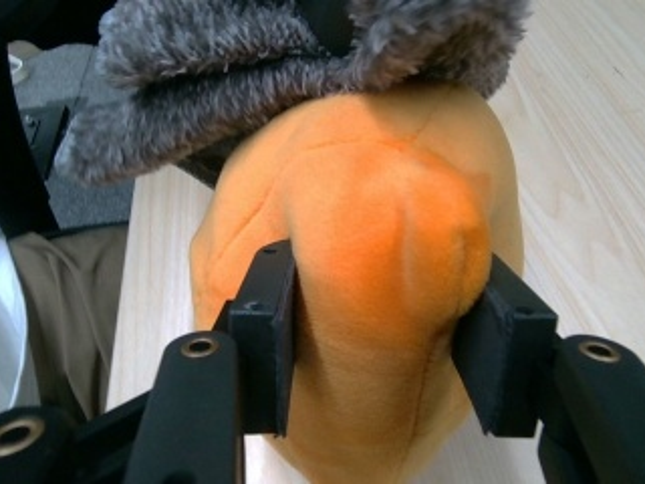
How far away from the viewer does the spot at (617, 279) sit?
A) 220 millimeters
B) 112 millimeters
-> A
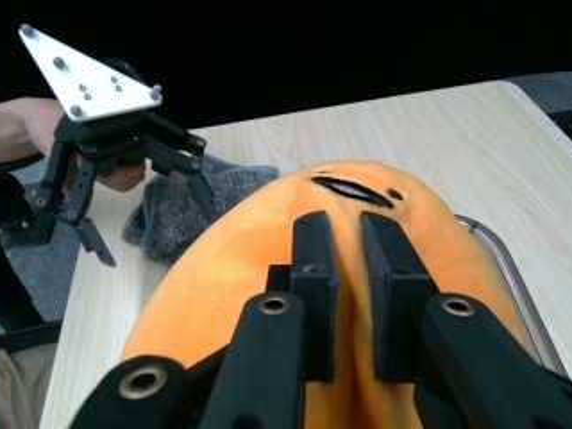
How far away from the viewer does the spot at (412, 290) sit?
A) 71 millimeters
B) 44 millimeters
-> A
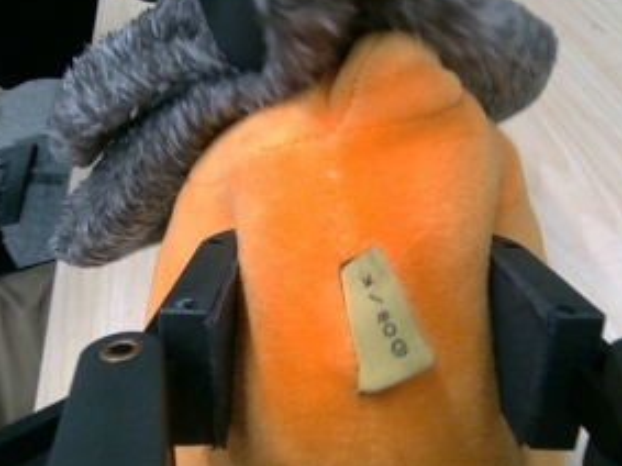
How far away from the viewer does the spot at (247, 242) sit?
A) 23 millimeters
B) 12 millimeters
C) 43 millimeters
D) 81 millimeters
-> D
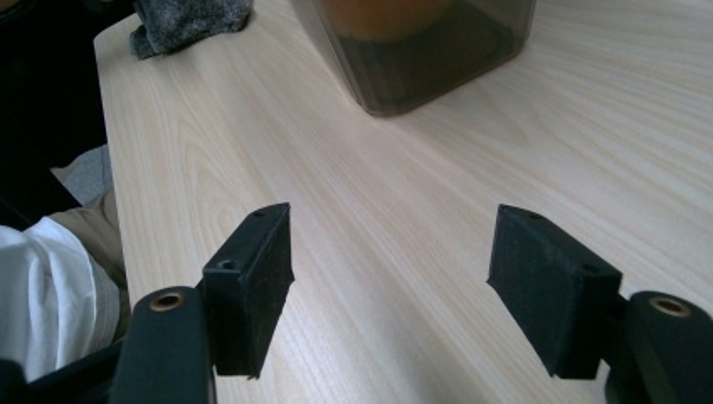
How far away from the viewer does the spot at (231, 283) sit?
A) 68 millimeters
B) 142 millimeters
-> A
